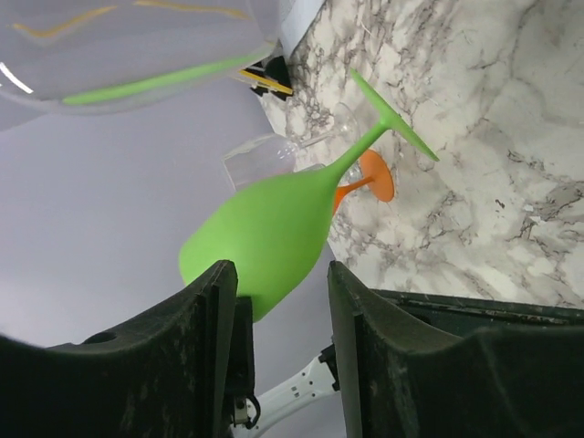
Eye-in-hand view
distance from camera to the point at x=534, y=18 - 0.207 m.
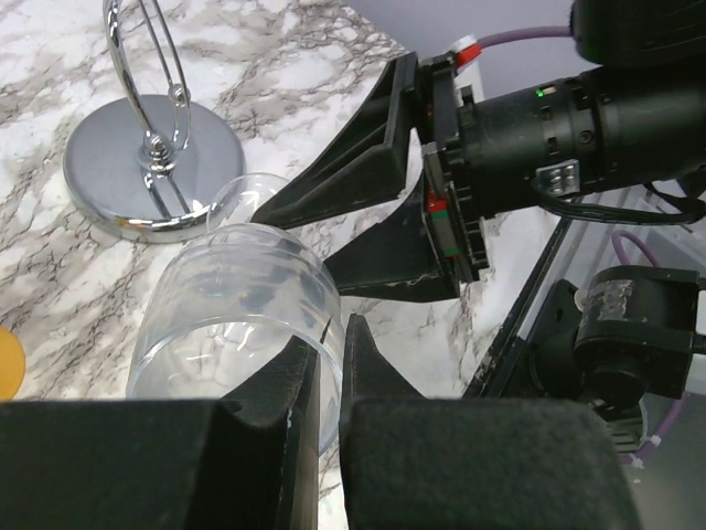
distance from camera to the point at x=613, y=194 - 0.538 m.
